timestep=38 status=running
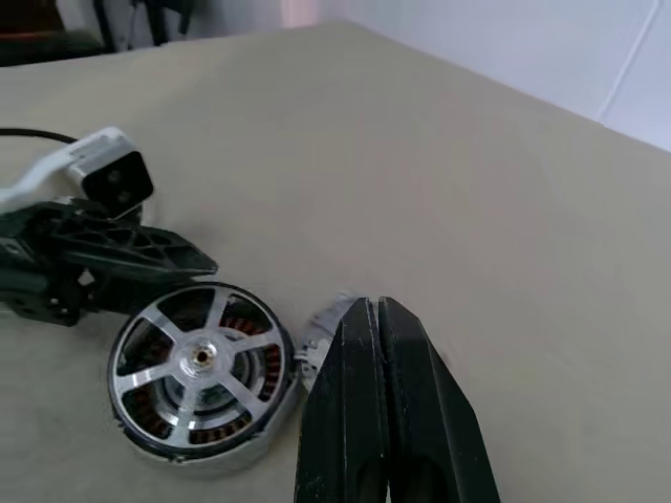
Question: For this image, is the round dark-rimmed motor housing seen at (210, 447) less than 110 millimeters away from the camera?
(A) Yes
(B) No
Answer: (B) No

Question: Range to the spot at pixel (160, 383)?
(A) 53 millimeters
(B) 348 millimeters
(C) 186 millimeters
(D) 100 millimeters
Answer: (C) 186 millimeters

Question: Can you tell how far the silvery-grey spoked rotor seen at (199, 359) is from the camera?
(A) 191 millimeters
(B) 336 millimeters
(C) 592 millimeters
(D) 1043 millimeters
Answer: (A) 191 millimeters

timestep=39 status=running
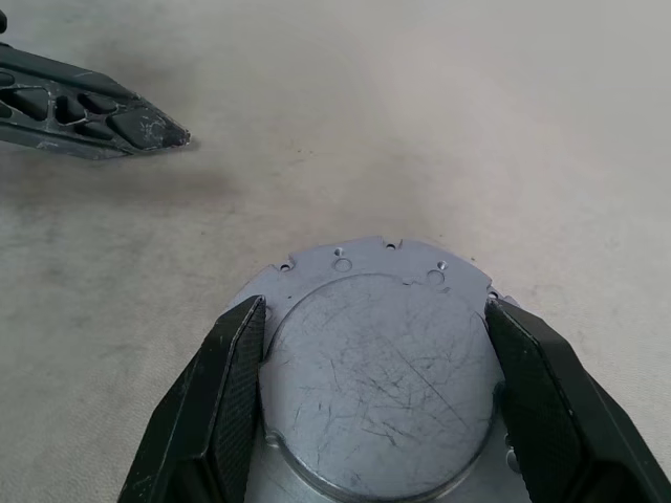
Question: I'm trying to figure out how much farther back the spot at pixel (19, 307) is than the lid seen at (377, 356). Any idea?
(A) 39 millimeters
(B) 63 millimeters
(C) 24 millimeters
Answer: (A) 39 millimeters

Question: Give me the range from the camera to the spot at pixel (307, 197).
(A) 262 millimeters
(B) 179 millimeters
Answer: (B) 179 millimeters

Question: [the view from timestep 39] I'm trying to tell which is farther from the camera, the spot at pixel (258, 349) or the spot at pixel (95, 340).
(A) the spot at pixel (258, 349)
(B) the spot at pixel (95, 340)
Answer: (B) the spot at pixel (95, 340)

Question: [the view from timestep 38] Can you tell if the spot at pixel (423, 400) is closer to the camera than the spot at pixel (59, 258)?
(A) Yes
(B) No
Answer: (A) Yes

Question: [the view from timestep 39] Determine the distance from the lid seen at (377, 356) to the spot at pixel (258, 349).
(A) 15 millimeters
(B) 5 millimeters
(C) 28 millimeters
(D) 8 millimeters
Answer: (C) 28 millimeters

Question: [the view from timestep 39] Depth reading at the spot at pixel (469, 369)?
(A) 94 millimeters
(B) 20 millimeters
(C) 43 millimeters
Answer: (A) 94 millimeters

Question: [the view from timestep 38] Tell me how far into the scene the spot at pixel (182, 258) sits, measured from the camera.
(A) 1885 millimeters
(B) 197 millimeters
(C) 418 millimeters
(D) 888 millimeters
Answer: (B) 197 millimeters

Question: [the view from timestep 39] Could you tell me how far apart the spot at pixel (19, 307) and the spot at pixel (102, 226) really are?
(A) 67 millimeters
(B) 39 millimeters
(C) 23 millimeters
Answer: (B) 39 millimeters

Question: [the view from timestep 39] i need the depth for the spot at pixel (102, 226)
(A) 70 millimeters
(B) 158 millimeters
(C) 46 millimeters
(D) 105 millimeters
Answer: (B) 158 millimeters

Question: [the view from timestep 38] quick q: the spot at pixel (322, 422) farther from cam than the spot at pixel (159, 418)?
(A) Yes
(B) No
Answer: (B) No

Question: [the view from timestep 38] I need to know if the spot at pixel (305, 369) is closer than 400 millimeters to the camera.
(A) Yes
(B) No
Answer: (A) Yes

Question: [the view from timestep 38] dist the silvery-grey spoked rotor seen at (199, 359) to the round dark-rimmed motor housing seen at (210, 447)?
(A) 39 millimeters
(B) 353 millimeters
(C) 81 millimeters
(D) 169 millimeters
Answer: (A) 39 millimeters

